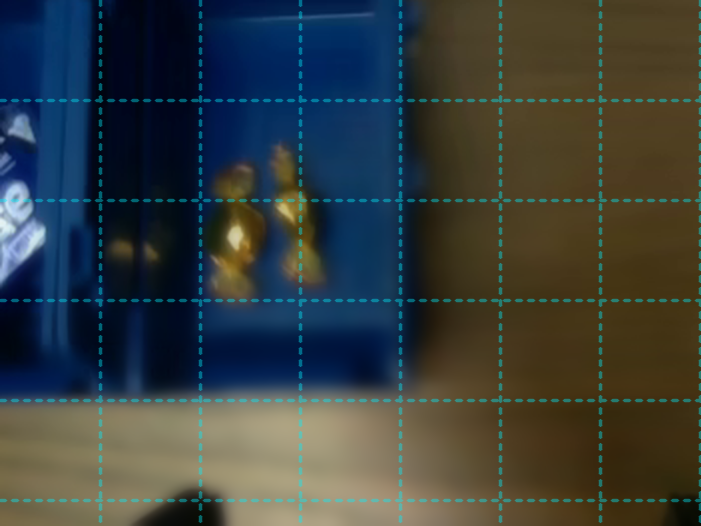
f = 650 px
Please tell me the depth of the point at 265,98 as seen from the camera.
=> The depth at the point at 265,98 is 28.8 centimeters.
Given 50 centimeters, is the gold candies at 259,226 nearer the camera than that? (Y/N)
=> Y
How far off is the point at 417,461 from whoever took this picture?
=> The point at 417,461 lies at roughly 25.6 centimeters from the camera.
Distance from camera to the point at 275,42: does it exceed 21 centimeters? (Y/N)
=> Y
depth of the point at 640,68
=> Looking through the camera, the point at 640,68 is about 27.1 centimeters away.
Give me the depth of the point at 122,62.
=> The z-distance from the camera to the point at 122,62 is 23.3 centimeters.
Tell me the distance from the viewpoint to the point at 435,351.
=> From the lens, the point at 435,351 is about 26.3 centimeters away.
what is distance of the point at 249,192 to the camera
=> From the viewpoint of this photo, the point at 249,192 is 28.2 centimeters away.
